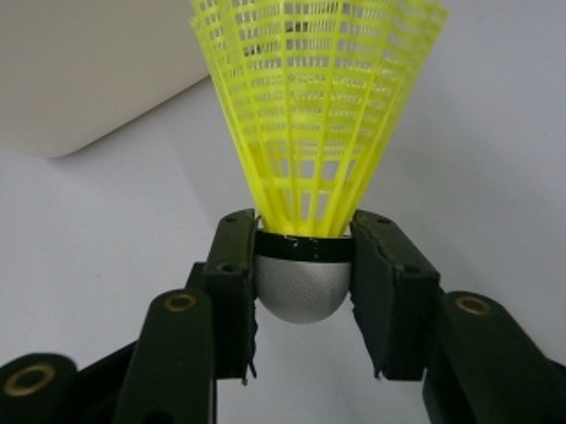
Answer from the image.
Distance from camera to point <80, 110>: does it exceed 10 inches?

Nope.

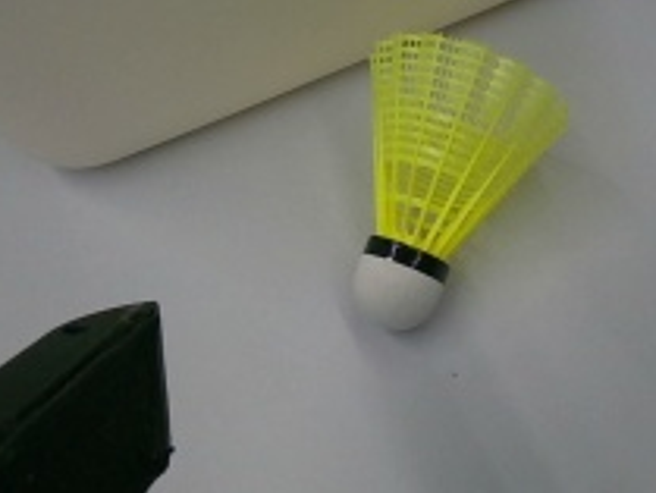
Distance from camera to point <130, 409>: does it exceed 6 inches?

Nope.

